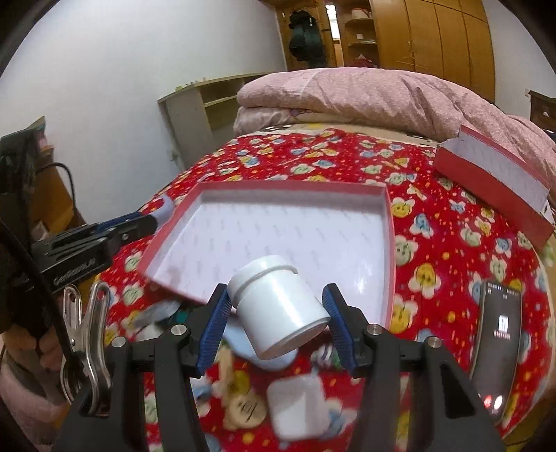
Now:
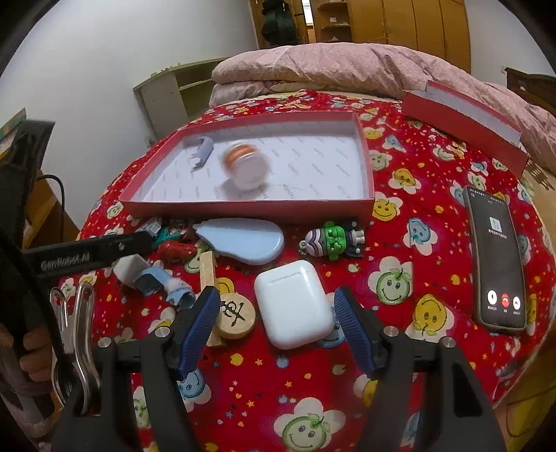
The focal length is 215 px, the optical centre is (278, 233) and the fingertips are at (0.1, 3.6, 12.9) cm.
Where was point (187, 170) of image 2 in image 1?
[206, 235]
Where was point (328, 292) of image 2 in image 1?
[328, 398]
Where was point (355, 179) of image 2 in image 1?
[377, 277]
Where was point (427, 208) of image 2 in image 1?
[440, 315]
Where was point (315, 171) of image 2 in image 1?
[337, 265]
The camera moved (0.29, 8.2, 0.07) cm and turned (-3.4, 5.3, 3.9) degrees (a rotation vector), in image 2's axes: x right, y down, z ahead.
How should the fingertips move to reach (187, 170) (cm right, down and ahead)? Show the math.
Same point in image 1: (206, 235)
Lens distortion: too large to triangulate
Estimated depth ≈ 27.0 cm
Right of the camera ≈ -12.6 cm
Down from the camera ≈ -8.8 cm
Offset = (right, down, depth) - fingertips = (-12.6, -8.8, 27.0) - (0.1, 3.6, 12.9) = (-12.7, -12.4, 14.1) cm
Between the fingers? no
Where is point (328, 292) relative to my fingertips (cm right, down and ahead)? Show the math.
Same point in image 1: (328, 398)
Lens distortion: too large to triangulate
Estimated depth ≈ 14.3 cm
Right of the camera ≈ 3.5 cm
Down from the camera ≈ 4.1 cm
Offset = (right, down, depth) - fingertips = (3.5, 4.1, 14.3) - (0.1, 3.6, 12.9) = (3.4, 0.5, 1.4) cm
Between the fingers? maybe
